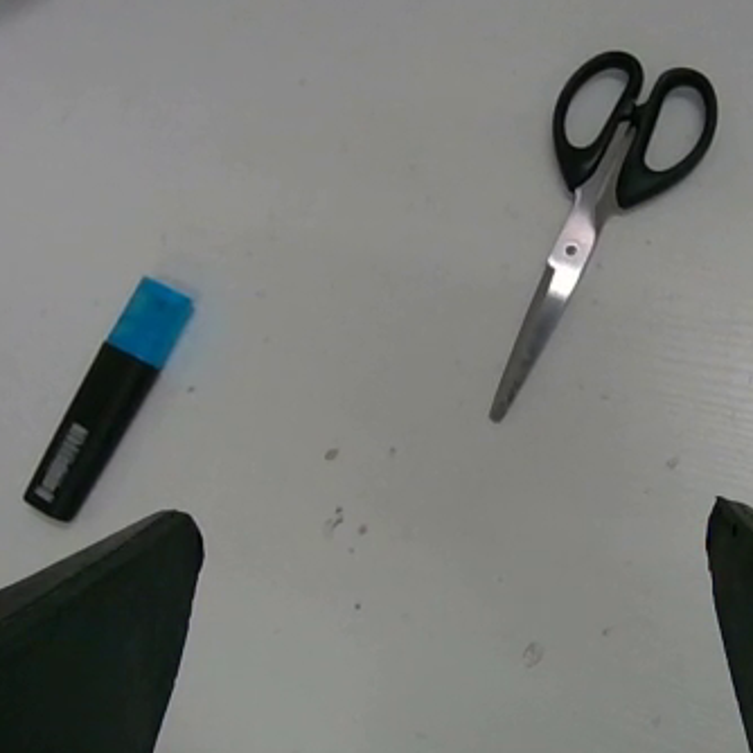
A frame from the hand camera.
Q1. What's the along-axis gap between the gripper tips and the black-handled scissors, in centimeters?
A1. 21.2

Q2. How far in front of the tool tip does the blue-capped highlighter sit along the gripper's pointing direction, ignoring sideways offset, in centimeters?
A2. 15.5

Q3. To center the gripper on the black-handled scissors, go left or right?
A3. right

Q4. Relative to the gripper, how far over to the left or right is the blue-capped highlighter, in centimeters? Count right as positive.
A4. -14.4

